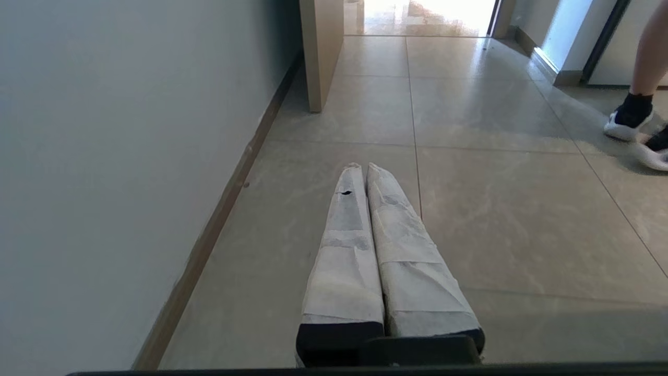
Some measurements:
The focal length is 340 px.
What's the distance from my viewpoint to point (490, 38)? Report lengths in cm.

~217 cm

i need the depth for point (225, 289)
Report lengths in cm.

~89 cm

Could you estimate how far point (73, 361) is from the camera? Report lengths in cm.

~56 cm

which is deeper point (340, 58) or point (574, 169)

point (340, 58)

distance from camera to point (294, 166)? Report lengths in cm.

~126 cm

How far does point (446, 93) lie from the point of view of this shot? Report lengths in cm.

~164 cm

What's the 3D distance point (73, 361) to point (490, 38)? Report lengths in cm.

~252 cm

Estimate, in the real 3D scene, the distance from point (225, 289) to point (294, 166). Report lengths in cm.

~53 cm

